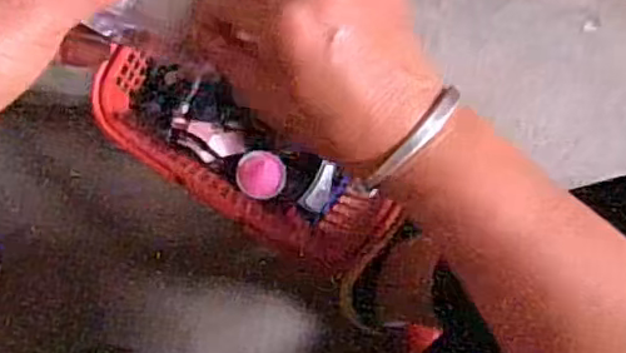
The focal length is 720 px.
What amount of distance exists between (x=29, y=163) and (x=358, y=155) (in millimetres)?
503

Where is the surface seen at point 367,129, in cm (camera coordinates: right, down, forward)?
(2.2, -1.9, 28.8)

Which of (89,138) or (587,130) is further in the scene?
(587,130)

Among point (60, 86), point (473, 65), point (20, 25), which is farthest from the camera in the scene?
point (473, 65)

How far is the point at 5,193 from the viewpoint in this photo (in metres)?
0.695

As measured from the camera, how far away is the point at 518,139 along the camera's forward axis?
2.659 feet

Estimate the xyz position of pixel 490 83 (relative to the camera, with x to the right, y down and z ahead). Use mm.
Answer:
(199, -105, 807)

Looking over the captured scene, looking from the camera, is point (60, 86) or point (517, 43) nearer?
point (60, 86)

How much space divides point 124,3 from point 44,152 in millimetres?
436

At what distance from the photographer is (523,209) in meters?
0.289

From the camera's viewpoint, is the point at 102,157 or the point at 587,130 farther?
the point at 587,130

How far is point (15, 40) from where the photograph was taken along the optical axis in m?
0.275

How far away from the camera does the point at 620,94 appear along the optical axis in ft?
2.737

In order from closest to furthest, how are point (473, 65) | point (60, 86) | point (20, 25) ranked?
point (20, 25)
point (60, 86)
point (473, 65)

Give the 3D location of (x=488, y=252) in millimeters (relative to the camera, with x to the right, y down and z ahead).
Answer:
(72, 31, 294)

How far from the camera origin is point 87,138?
0.722 meters

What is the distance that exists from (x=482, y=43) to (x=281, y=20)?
0.569 metres

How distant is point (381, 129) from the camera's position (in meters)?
0.288

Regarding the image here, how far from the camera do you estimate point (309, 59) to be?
282 mm

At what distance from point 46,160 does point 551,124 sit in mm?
546

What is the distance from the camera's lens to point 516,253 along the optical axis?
287 mm

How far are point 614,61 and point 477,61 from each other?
0.559ft

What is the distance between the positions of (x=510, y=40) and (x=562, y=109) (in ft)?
0.329
